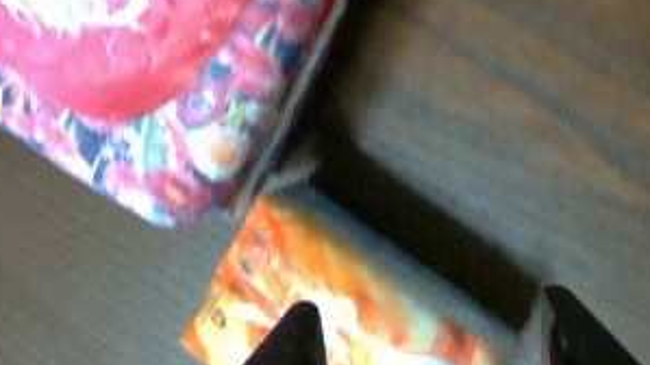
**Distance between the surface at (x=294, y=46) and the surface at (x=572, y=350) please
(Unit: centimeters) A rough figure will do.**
10 cm

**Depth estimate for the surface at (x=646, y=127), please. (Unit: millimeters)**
164 mm

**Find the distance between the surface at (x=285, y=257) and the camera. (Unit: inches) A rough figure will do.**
7 in

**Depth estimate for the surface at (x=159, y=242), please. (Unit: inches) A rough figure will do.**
9 in

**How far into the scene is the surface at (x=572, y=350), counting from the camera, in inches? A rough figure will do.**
3 in

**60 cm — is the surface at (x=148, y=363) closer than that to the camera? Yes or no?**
yes

